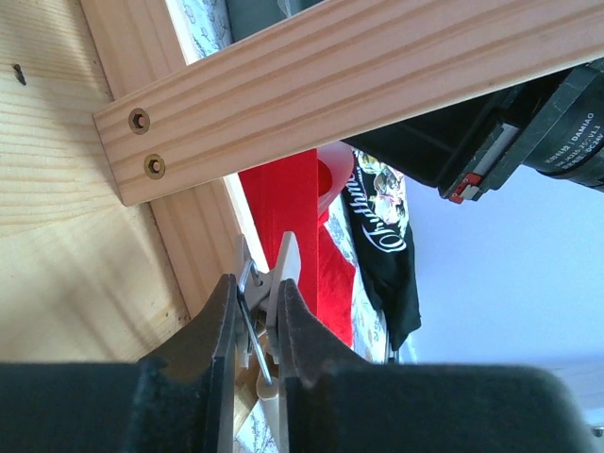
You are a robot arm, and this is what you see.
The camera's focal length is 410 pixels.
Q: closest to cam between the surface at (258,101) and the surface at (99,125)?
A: the surface at (258,101)
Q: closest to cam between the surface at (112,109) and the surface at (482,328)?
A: the surface at (112,109)
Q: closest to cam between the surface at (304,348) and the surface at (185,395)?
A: the surface at (185,395)
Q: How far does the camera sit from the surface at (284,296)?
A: 11.7 centimeters
